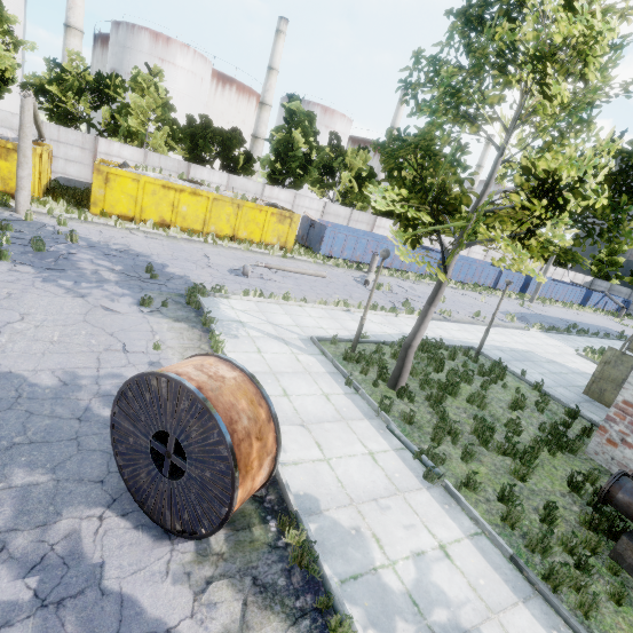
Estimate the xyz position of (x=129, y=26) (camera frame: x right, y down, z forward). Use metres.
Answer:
(-23.30, -36.32, 45.45)

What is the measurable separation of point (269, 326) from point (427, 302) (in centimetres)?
507

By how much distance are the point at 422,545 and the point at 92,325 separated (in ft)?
27.5

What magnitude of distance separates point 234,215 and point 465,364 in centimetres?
1614

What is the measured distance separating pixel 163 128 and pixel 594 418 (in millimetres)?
30136

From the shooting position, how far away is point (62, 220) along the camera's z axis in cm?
1587

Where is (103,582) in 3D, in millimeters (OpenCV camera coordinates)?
(-2264, 2828, 4065)

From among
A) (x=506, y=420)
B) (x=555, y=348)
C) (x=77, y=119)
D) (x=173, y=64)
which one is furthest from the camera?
(x=173, y=64)

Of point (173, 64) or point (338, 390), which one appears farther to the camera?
point (173, 64)

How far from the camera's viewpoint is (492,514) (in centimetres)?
658

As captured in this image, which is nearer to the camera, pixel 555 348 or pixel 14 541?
pixel 14 541

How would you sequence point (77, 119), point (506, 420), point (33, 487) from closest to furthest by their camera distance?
point (33, 487)
point (506, 420)
point (77, 119)

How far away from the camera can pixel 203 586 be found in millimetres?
4271

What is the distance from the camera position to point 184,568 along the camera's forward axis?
14.4 feet

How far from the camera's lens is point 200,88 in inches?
2036

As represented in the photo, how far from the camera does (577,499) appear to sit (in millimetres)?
7658

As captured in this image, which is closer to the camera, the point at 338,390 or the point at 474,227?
the point at 474,227

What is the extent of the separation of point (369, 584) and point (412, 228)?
665 centimetres

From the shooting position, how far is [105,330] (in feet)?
29.3

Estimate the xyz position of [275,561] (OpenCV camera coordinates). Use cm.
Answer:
(-51, 310, 476)

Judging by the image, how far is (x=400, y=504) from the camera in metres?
6.22

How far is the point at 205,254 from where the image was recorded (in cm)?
1782

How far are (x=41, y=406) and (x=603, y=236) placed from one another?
11.0 metres
